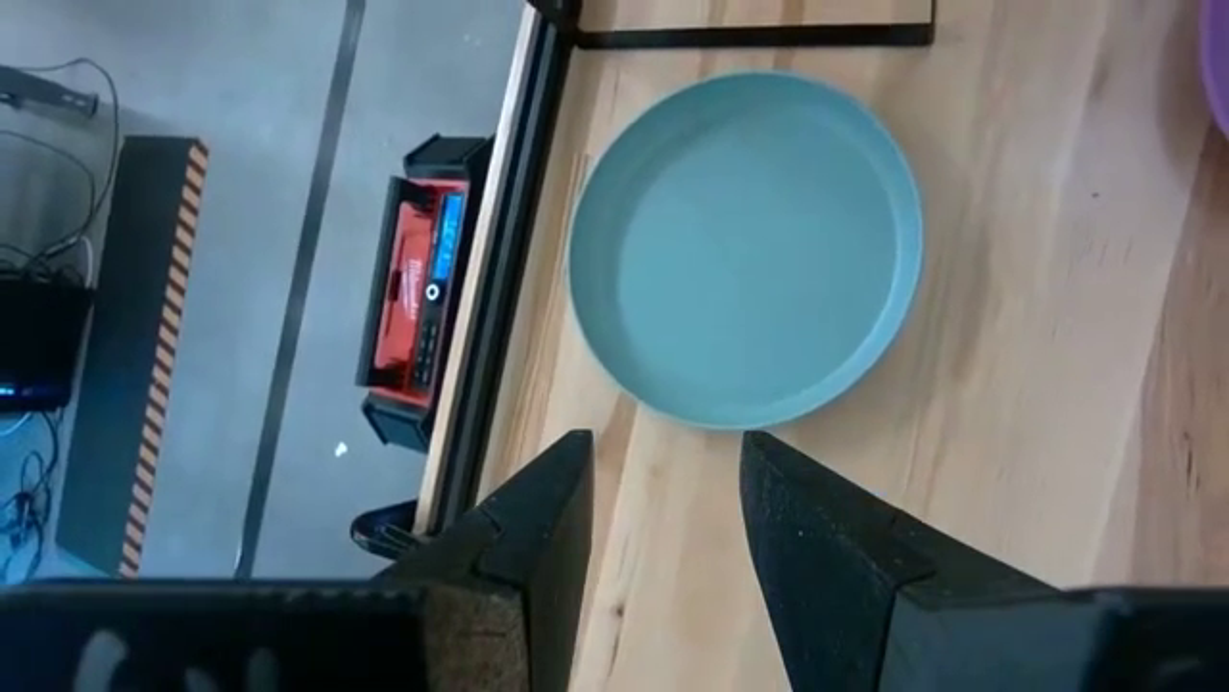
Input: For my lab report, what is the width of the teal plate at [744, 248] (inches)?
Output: roughly 7.3 in
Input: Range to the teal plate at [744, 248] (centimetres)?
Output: About 33.5 cm.
